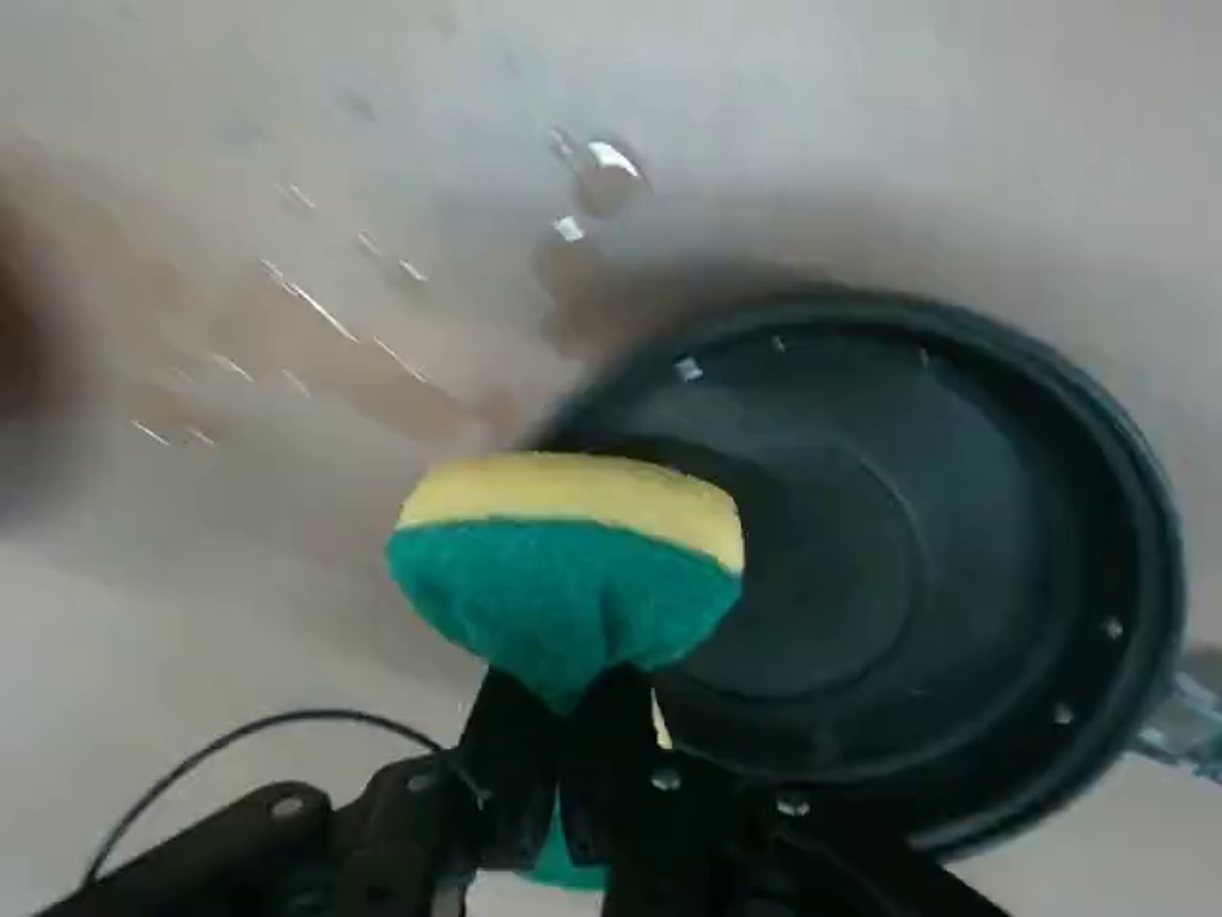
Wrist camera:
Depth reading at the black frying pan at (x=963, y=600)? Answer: 19.6 cm
